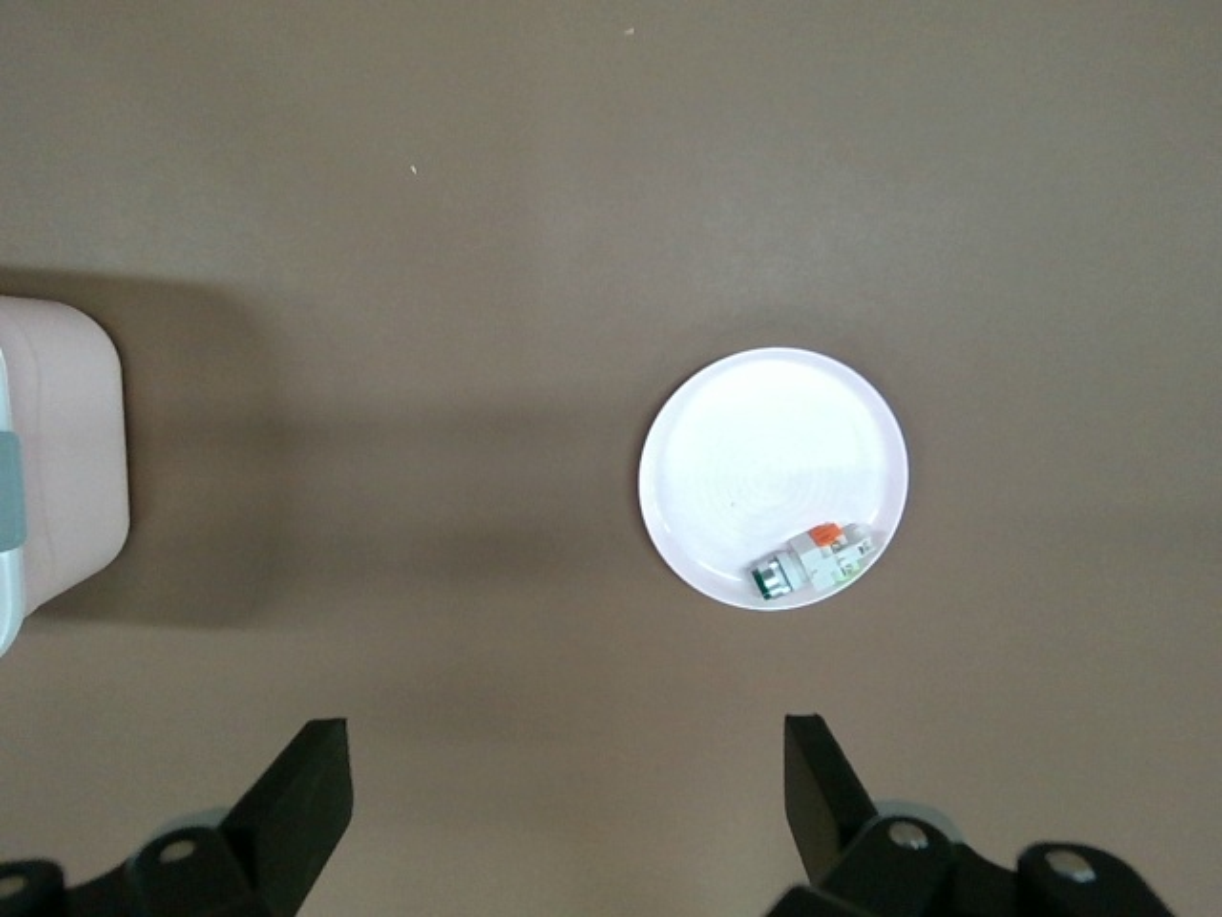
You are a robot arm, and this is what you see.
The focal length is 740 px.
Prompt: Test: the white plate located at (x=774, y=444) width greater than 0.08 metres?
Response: yes

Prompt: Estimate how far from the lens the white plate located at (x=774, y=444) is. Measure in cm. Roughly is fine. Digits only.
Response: 52

